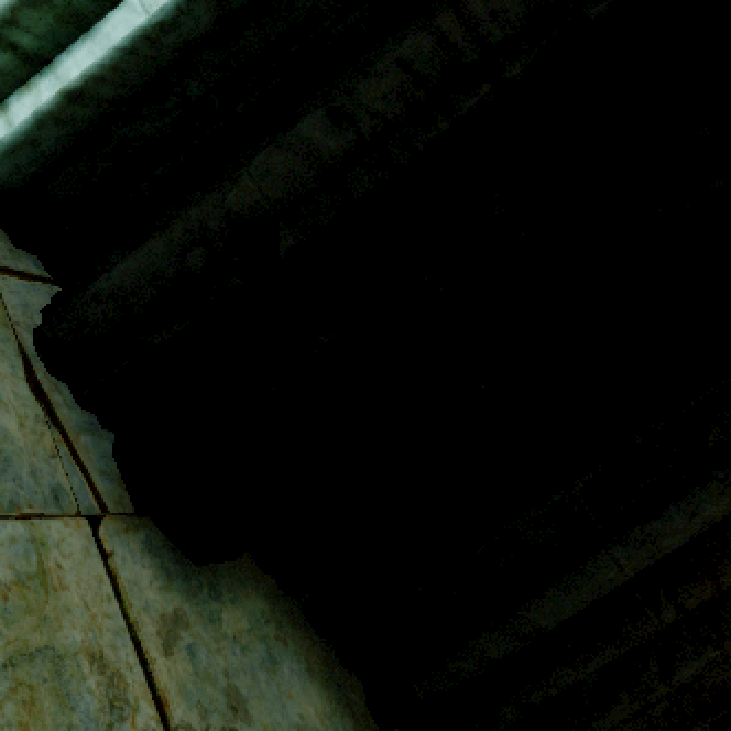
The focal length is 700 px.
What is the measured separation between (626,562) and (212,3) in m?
1.53

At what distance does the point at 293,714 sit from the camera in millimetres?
1522

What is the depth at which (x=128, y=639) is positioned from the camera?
1.20 metres

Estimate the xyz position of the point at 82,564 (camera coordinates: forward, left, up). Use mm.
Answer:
(1195, 467, -312)

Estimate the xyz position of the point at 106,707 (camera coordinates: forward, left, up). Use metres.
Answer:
(1.08, 0.37, -0.47)

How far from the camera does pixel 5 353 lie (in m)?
1.36

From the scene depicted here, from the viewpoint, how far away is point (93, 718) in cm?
105

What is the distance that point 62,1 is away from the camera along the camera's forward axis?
54.9 inches

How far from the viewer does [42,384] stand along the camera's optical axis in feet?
4.68

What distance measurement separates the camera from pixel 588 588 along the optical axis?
5.64 feet

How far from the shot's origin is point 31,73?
1.51 metres

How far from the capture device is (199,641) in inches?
54.0

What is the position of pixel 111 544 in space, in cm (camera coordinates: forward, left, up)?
(129, 46, -30)
